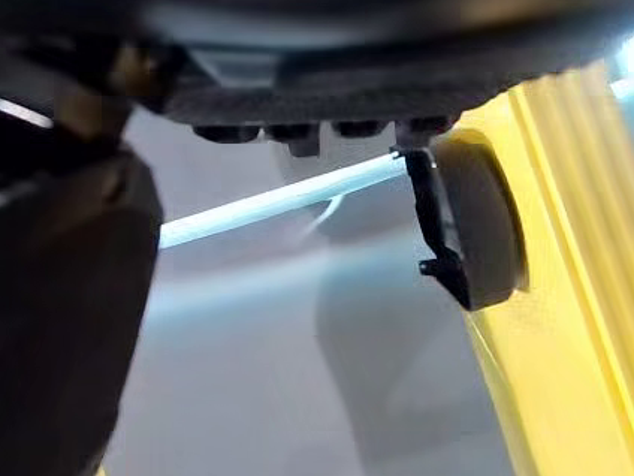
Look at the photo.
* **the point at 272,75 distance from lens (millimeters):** 59
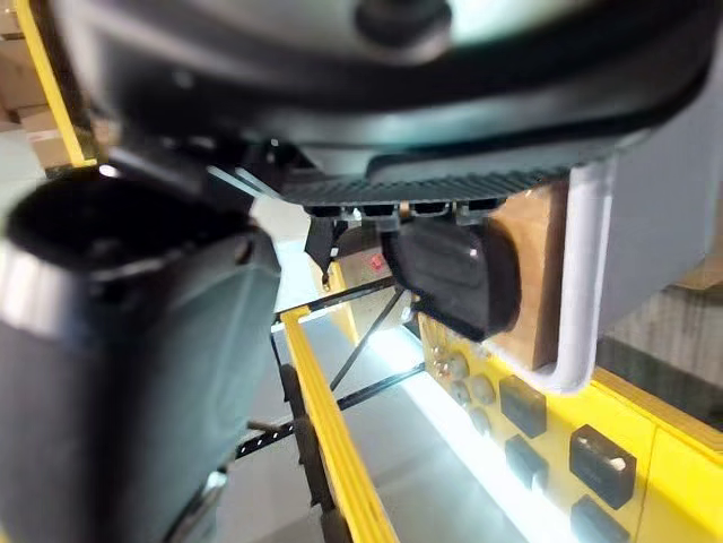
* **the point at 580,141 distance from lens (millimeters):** 55
